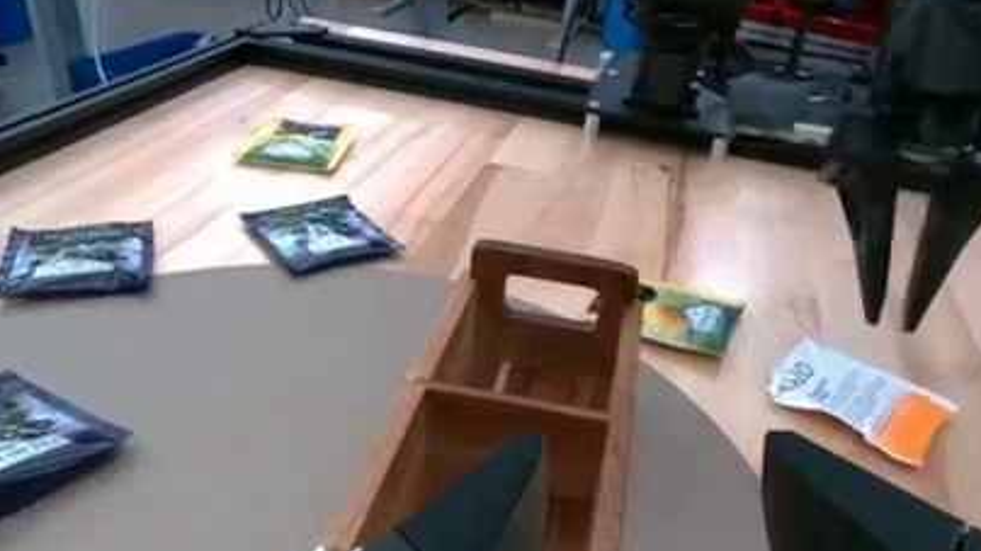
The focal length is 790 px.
fingertips to the yellow-green sachet seen at (690, 321) along approach axis: 29.7 cm
end effector to the wooden tray seen at (535, 411) axial: 14.4 cm
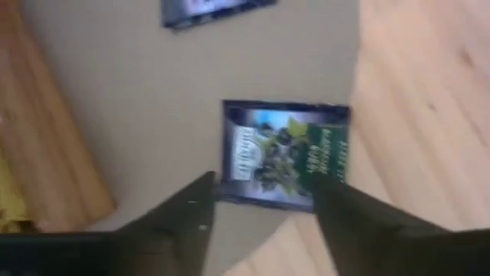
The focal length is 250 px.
fingertips to the dark navy square tea sachet seen at (284, 155) along approach axis: 4.5 cm
